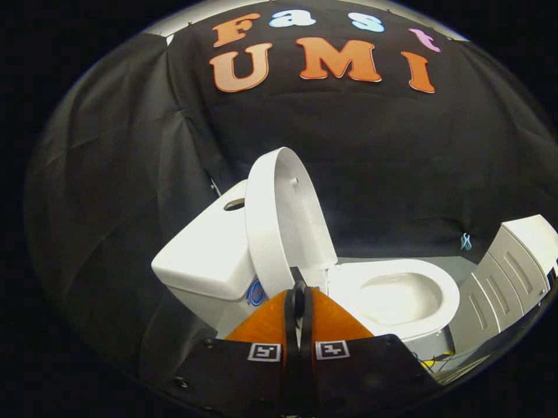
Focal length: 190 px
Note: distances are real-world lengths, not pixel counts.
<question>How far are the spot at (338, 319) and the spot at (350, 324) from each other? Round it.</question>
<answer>0.01 m</answer>
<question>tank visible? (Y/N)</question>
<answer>Y</answer>
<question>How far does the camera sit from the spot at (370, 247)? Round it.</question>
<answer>1.15 m</answer>
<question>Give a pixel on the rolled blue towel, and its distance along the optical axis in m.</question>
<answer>I don't see any rolled blue towel in this image.</answer>
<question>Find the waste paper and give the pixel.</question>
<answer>I can't find the waste paper in this picture.</answer>
